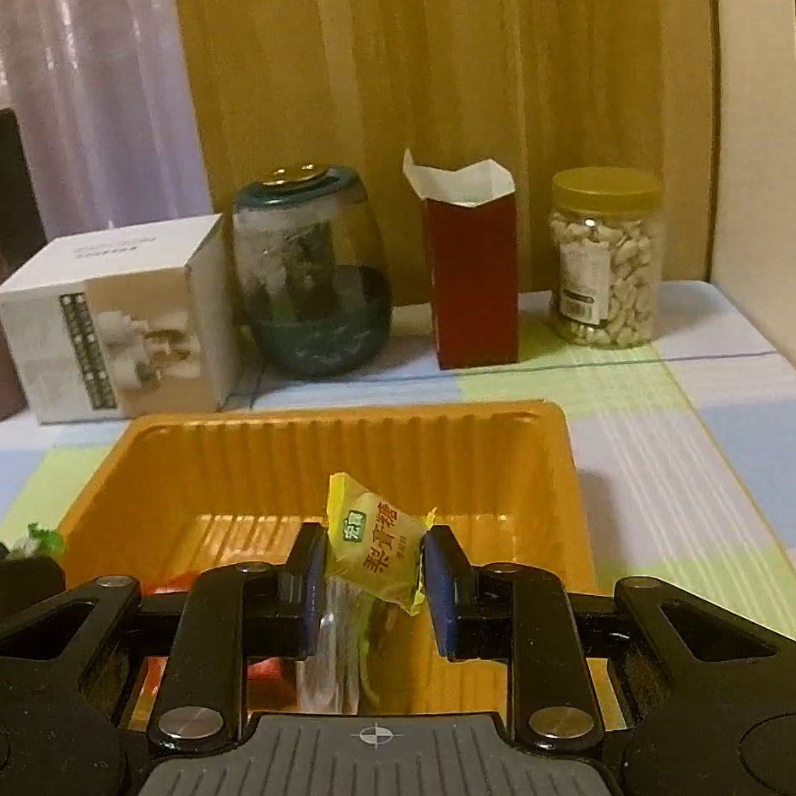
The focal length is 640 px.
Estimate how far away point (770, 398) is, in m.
0.420
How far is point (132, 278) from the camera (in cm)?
44.9
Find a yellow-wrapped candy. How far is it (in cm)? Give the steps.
Position in the image: (376, 544)
Endpoints: (355, 587), (393, 504)
Size in the image = √((393 − 355)² + (587 − 504)²) = 91 px
Real size ≈ 2.2 cm
Depth = focal length × real size ÷ size in the image = 640 × 2.2 ÷ 91 = 15.5 cm
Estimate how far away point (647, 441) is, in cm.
40.6
